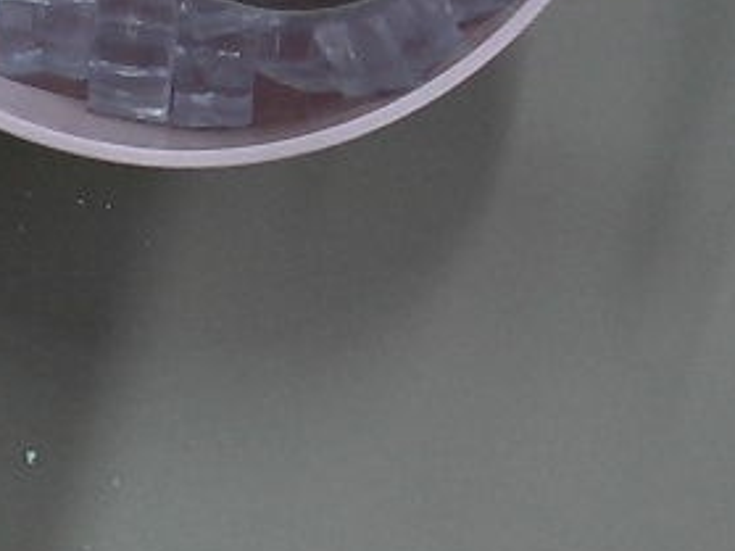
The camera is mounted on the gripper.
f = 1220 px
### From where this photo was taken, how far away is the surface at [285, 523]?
34 cm.

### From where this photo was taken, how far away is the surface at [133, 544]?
34 cm.

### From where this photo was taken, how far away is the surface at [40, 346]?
34 cm.

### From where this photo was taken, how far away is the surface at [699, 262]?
35 cm.

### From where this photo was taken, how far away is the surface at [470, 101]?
35 cm.

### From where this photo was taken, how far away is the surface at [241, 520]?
34 cm.

